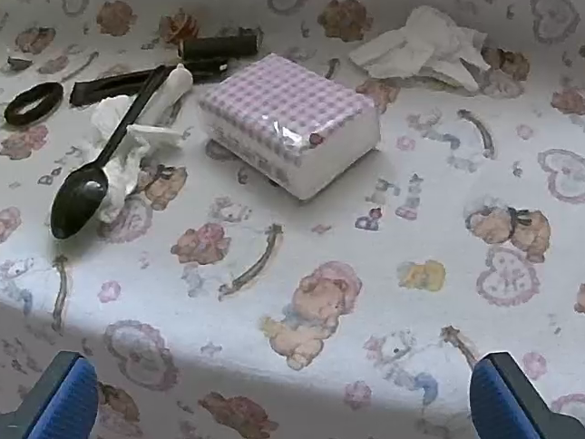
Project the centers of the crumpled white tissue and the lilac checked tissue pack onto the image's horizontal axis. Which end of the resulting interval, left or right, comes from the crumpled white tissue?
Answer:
left
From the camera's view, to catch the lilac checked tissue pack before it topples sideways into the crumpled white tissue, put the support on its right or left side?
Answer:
left
